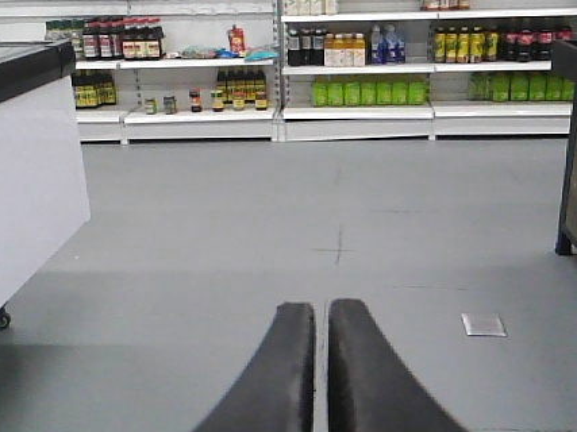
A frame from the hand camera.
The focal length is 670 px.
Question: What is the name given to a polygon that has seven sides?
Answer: A polygon that has seven sides is called a heptagon.

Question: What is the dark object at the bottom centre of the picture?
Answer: The robot's gripper fingers

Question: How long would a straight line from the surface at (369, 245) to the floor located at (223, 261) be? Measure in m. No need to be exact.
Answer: 0.5 metres.

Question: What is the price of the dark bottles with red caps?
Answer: The price of those bottles cannot be determined from the photo.

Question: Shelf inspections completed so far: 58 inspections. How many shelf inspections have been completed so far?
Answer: 58 inspections

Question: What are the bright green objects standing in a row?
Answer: Green bottles or containers

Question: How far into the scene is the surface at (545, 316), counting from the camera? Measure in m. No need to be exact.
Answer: 2.0 metres.

